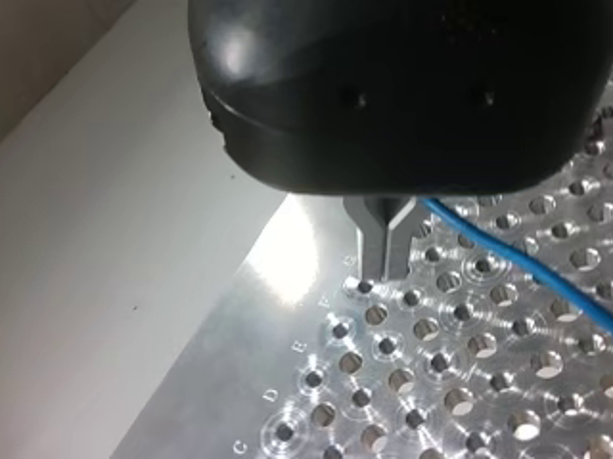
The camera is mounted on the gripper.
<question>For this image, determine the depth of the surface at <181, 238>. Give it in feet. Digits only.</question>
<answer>4.8</answer>
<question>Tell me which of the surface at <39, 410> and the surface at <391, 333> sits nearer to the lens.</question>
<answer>surface at <391, 333></answer>
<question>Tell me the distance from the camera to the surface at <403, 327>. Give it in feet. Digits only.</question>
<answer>0.7</answer>
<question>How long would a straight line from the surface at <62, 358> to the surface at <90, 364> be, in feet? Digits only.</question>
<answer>0.3</answer>
